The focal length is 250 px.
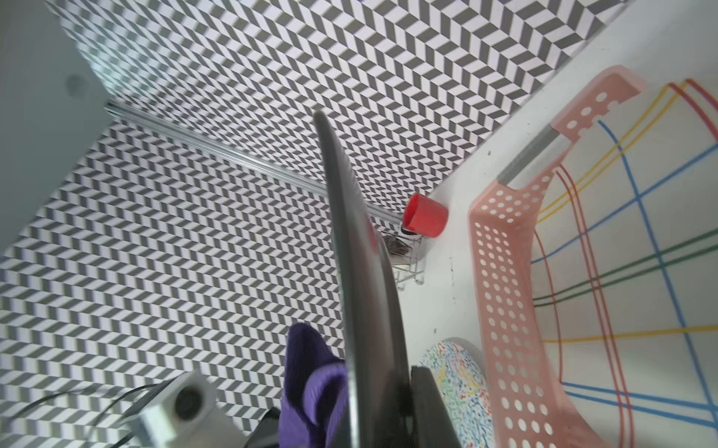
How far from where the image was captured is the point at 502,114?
502mm

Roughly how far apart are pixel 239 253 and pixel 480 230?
689 mm

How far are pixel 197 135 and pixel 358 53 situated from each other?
61.6 cm

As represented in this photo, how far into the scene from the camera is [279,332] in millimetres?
736

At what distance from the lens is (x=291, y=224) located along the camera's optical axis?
84.1cm

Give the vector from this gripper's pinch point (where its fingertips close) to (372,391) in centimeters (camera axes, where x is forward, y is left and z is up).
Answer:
(-3.9, 0.0, 1.7)

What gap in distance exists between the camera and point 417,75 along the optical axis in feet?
1.563

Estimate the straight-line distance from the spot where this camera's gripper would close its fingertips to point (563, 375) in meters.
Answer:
0.264

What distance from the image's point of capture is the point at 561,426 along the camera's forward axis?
243 millimetres

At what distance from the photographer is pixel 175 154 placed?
769 millimetres

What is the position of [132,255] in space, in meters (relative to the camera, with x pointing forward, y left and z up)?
(0.662, 0.632, -0.058)

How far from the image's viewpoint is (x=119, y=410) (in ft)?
1.882

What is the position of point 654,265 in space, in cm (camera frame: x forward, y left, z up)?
(17.4, -19.7, -2.2)

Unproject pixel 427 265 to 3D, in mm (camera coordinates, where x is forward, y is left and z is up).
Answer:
(603, -136, -76)

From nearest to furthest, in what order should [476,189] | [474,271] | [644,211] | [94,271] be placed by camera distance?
[644,211]
[474,271]
[476,189]
[94,271]

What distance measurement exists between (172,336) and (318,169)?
58.1cm

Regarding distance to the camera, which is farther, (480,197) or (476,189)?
(476,189)

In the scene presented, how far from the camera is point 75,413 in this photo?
0.551m

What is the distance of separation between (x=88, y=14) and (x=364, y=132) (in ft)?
2.005

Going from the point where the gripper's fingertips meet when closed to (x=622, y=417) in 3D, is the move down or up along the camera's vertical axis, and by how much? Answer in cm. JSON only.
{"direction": "down", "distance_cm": 8.5}

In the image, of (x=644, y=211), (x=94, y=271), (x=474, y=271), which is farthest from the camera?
(x=94, y=271)

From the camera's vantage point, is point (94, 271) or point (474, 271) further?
point (94, 271)

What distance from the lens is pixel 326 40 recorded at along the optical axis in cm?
45.8

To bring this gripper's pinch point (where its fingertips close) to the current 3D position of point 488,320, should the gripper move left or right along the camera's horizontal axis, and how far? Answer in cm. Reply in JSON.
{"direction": "right", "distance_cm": 12.9}

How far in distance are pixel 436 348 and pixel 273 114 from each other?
0.636 meters

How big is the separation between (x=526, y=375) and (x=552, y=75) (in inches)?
17.41

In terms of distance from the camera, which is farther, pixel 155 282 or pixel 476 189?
pixel 155 282
